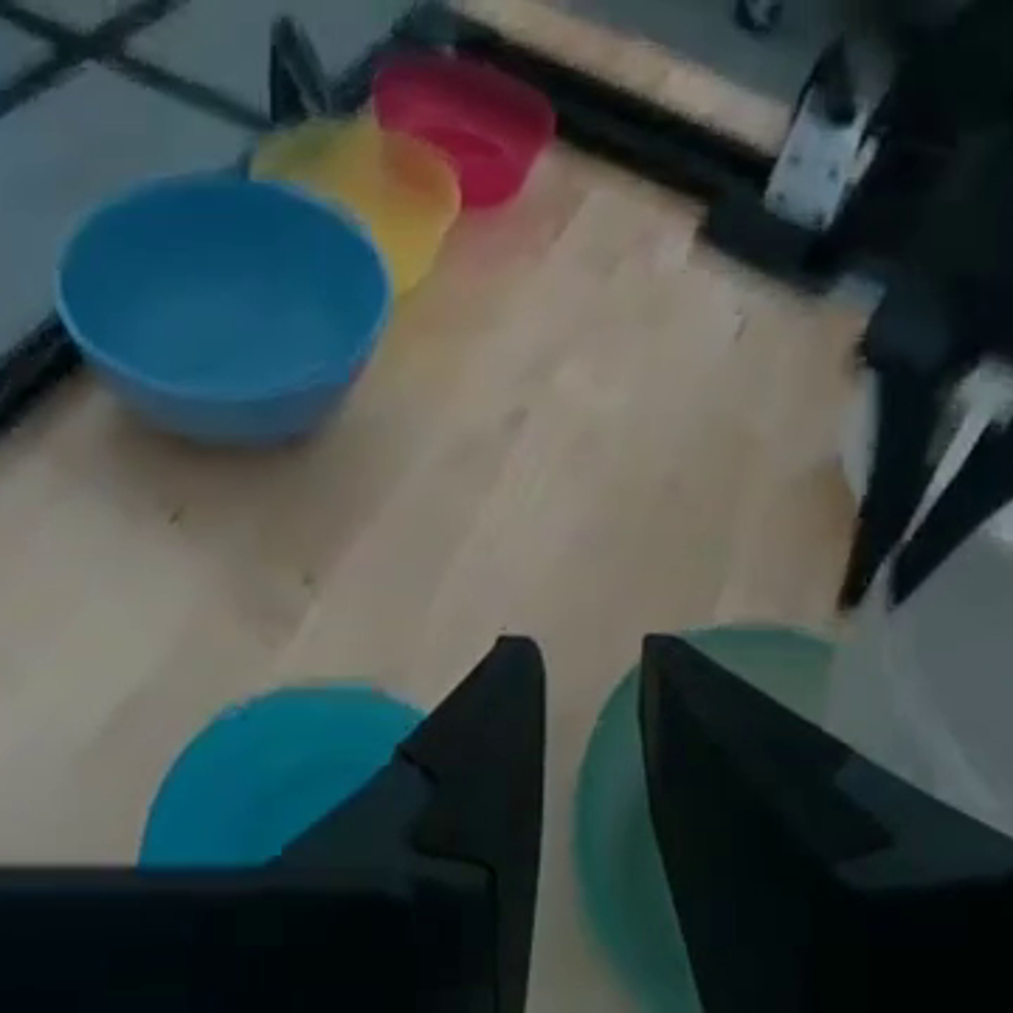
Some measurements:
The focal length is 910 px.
### Which horizontal direction does the red bowl at (x=454, y=102) take toward the blue bowl at (x=220, y=277) in this image, right or left?
Left

### Is the measured width of the blue bowl at (x=220, y=277) above 2 inches? True or false?
True

### Looking at the picture, is the blue bowl at (x=220, y=277) down or up from the red bowl at (x=454, y=102)? Just say which.
Down

